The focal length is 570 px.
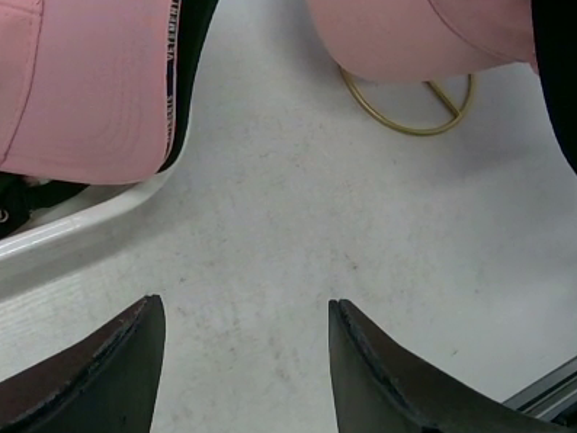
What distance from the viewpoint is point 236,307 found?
0.404 meters

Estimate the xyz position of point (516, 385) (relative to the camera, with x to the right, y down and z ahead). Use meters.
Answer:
(0.195, 0.145, 0.487)

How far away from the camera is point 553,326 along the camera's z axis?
0.518 m

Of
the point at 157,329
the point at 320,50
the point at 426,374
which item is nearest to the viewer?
the point at 426,374

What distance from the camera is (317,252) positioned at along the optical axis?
439mm

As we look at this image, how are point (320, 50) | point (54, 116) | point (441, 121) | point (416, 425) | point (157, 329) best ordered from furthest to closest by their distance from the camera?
point (441, 121)
point (320, 50)
point (54, 116)
point (157, 329)
point (416, 425)

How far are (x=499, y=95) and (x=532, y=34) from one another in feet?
0.711

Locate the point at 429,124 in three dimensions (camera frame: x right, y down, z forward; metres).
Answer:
(0.123, -0.080, 0.511)

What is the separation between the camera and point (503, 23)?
347 mm

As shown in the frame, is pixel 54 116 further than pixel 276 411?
No

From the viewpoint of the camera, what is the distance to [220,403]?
0.384 m

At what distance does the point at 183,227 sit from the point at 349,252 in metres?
0.132

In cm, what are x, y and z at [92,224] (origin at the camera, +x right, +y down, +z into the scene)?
(-10.2, 0.4, 29.3)

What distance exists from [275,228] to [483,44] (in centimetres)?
18.7

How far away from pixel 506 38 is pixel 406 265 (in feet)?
0.626

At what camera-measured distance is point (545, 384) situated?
1.645 ft

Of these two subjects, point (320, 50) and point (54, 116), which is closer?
point (54, 116)

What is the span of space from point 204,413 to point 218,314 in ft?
0.221

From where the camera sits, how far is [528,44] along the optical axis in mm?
354

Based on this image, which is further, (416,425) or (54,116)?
(54,116)

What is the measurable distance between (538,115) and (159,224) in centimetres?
39.0

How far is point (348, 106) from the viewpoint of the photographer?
0.480 m

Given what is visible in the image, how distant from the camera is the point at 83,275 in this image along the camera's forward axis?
367 mm
